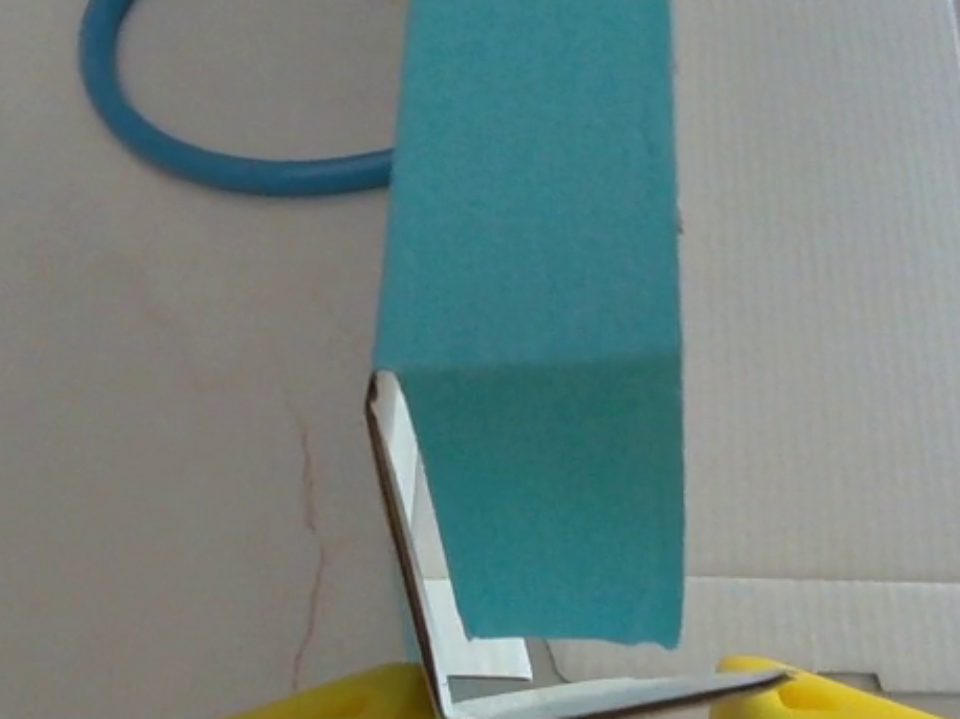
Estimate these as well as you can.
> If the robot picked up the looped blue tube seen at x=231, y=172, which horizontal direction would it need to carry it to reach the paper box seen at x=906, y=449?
right
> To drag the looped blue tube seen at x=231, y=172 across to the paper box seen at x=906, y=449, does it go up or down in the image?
down
